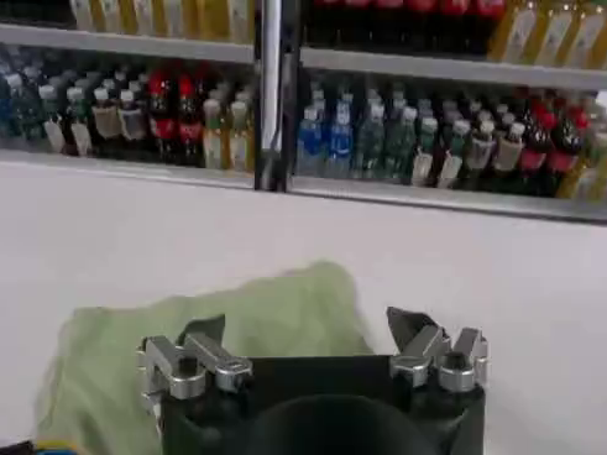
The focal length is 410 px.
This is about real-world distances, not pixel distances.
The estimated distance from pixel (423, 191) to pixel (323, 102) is 35.3 cm.
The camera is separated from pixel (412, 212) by 33.7 cm.
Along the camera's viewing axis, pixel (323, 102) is 108.7 cm out.
